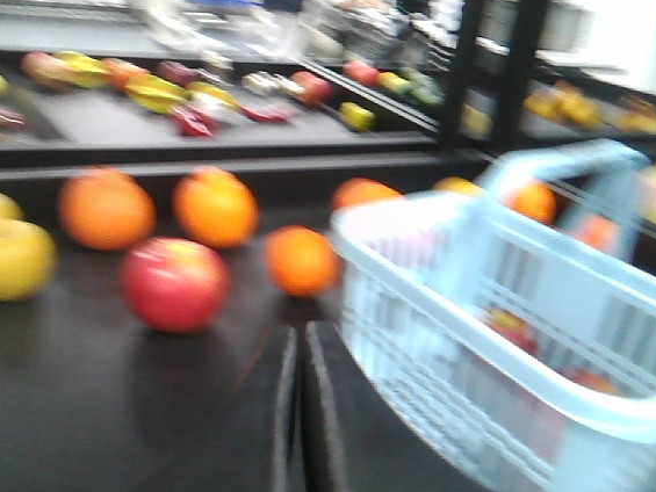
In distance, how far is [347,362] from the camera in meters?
0.099

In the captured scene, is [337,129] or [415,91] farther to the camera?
[415,91]

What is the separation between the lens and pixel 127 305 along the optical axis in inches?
23.86

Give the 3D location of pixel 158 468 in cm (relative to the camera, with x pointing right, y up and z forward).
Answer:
(-12.4, -16.2, 42.1)

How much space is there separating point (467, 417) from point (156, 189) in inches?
20.93

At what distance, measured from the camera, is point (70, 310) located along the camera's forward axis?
1.917ft

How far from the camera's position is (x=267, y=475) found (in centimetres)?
6.7

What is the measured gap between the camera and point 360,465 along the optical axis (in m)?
0.070

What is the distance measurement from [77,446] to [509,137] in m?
0.934

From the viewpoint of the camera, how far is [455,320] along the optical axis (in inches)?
15.27

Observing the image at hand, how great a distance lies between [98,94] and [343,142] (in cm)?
69.3

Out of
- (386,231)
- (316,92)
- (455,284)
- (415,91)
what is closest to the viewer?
(386,231)

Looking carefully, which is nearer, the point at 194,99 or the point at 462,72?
the point at 462,72

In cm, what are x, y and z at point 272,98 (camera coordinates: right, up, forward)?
(-15.1, 40.2, 153.3)

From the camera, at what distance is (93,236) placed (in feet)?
2.212

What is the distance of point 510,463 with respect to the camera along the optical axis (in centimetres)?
39.7

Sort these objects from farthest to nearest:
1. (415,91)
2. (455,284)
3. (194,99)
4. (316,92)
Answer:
(415,91), (316,92), (194,99), (455,284)

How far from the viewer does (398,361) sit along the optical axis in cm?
47.3

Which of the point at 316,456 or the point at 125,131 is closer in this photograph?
the point at 316,456

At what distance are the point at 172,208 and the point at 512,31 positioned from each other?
0.695 metres

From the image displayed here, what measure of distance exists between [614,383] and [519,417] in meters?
0.176

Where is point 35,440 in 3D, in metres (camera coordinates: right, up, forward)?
(-0.218, -0.145, 0.427)

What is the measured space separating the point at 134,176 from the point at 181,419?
39.7 cm
